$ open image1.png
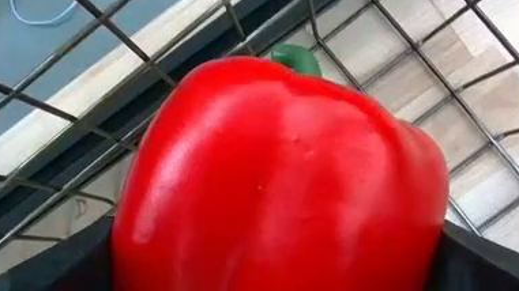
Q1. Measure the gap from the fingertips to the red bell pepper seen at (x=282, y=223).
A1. 2.7cm

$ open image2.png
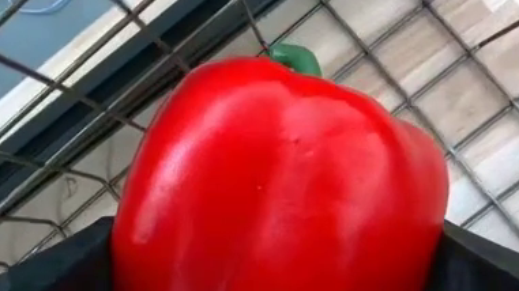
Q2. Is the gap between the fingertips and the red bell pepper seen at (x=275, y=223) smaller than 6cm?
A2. yes

